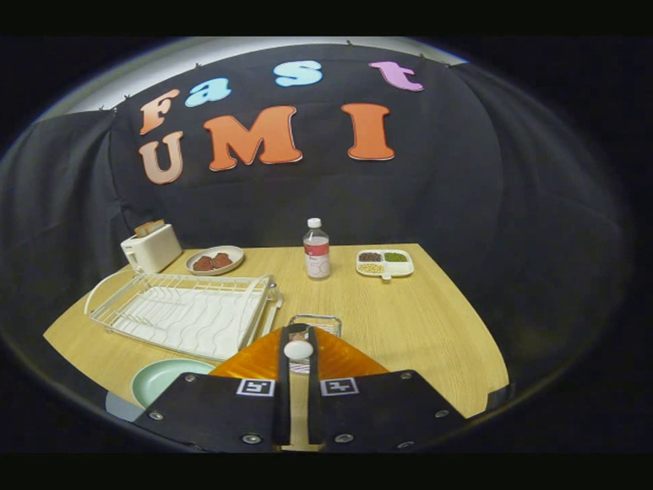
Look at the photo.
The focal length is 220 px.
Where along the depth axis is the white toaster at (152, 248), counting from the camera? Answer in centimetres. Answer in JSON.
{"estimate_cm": 55.0}
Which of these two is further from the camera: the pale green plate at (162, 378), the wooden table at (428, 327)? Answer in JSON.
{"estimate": "wooden table"}
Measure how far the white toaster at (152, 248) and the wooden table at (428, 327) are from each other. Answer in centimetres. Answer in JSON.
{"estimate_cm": 80.1}
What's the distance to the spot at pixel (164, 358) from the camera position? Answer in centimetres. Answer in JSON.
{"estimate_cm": 29.8}
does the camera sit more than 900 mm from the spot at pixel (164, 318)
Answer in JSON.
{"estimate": false}
